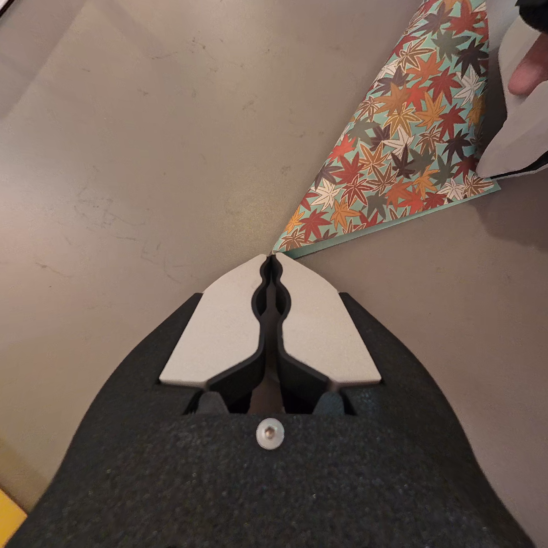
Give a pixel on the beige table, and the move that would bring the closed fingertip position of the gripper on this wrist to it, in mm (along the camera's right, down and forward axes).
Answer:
(148, 148), offset (-89, -80, 22)

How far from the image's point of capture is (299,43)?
16.9 centimetres

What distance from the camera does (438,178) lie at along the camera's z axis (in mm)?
140

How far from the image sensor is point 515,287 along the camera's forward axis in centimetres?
13.3

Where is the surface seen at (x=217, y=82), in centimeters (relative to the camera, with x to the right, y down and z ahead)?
(-4.1, -14.2, 16.9)

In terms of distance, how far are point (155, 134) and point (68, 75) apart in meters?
0.094

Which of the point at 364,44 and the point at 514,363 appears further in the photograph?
the point at 364,44

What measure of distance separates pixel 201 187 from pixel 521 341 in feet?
0.702

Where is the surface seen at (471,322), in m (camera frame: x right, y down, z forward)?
(0.114, 0.028, 0.132)

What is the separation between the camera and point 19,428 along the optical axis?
5.58 inches

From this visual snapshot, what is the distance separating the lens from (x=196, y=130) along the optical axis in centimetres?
16.5

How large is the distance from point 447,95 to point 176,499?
0.675 feet

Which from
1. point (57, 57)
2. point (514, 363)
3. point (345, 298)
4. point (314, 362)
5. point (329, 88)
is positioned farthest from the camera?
point (57, 57)

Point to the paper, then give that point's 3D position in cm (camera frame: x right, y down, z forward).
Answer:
(409, 142), at (7.9, -7.6, 13.3)

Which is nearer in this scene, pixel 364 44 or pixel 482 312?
pixel 482 312

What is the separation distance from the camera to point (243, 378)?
68 mm

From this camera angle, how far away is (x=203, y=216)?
155mm

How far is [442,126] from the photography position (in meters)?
0.135

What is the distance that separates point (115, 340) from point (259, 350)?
123mm
